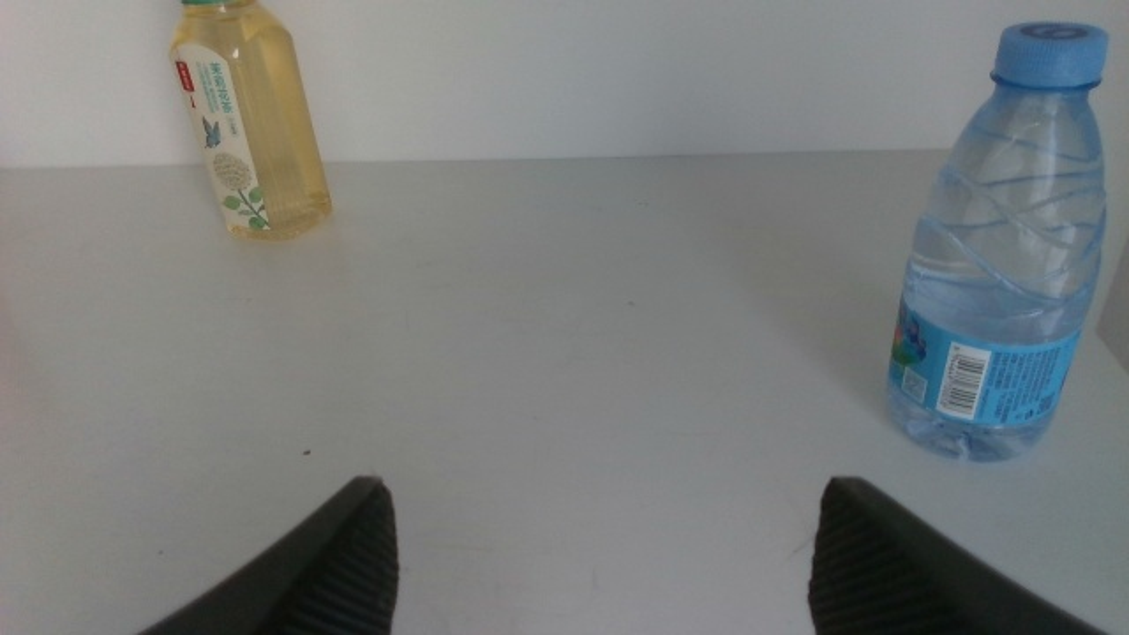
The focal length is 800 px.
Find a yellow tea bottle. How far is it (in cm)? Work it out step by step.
Location: (253, 124)
Edges: (193, 130), (306, 102)
Size in the image = sqrt((306 - 193)^2 + (130 - 102)^2) = 116 px
Physical size ≈ 7.1 cm
Depth = focal length * physical size / size in the image = 800 * 7.1 / 116 = 49.0 cm
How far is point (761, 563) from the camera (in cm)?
29.7
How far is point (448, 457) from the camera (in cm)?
35.2
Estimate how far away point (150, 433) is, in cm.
37.6
